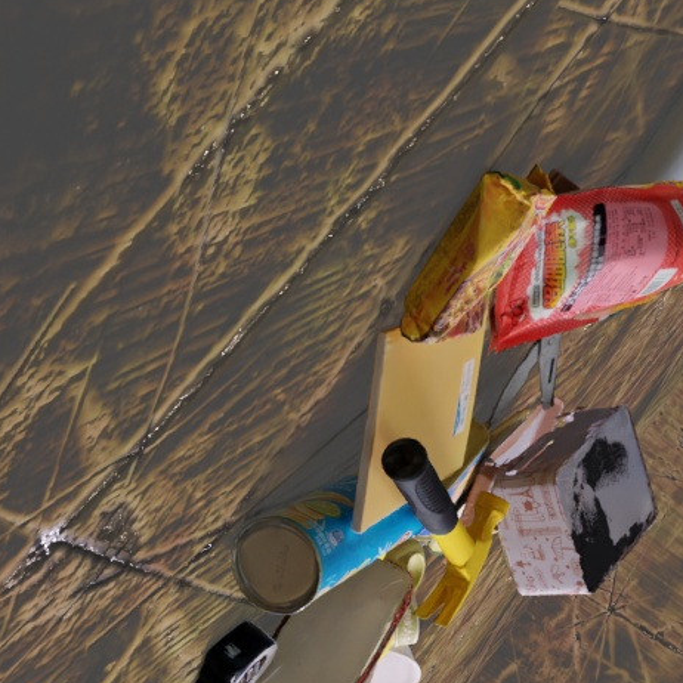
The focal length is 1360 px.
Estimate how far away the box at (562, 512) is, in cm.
131.1
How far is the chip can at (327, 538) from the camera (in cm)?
100.9
